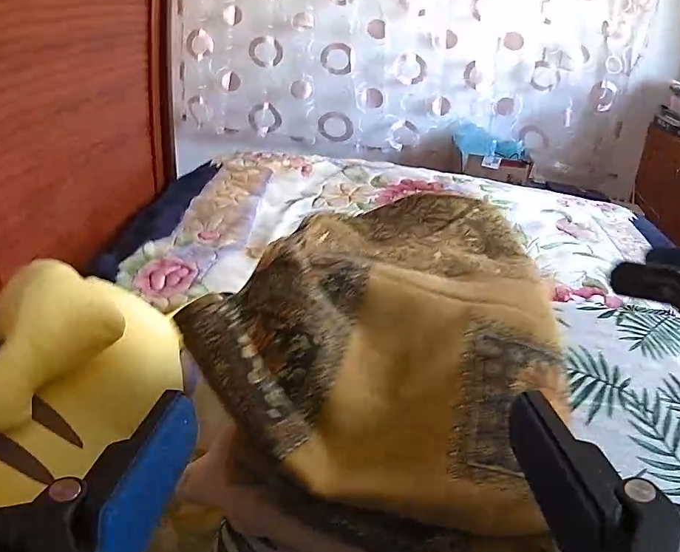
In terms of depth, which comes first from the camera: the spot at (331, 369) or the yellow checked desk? no yellow checked desk in this image
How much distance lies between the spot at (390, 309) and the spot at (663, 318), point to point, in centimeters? 28.2
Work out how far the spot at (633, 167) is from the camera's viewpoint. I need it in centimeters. 187.6
